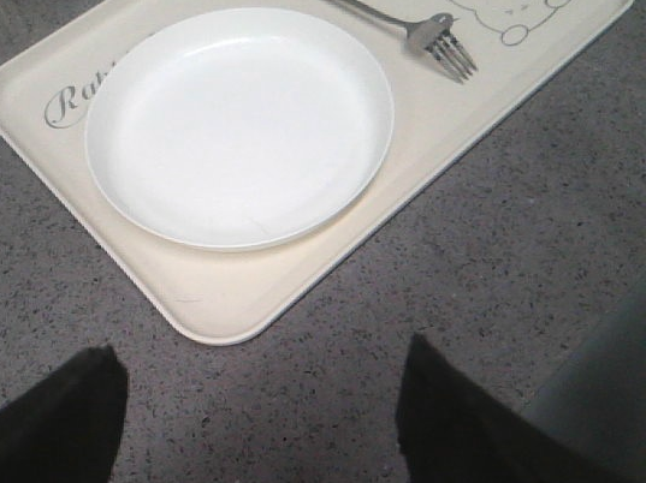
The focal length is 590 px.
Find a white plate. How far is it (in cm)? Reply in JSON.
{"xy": [241, 126], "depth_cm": 37.0}
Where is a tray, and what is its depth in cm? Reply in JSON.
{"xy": [219, 296], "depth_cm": 31.6}
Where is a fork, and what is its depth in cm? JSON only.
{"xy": [431, 36], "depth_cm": 37.6}
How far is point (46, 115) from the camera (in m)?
0.393
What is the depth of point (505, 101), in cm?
36.0
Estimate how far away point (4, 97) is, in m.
0.401
